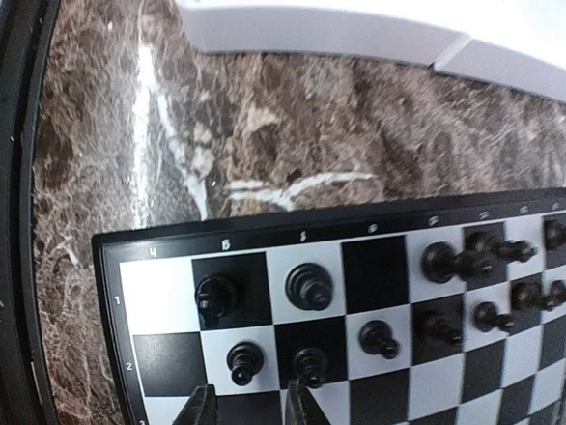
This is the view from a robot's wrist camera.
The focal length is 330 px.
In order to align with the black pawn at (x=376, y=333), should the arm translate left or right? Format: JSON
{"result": "right"}
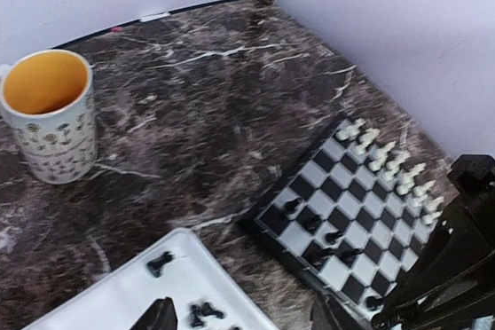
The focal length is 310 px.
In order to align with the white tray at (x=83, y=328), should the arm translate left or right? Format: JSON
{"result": "left"}
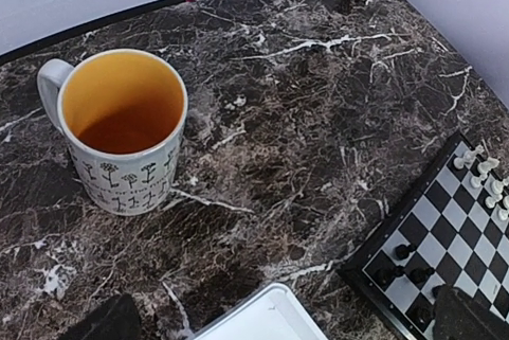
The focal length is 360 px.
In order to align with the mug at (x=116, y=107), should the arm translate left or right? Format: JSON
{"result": "left"}
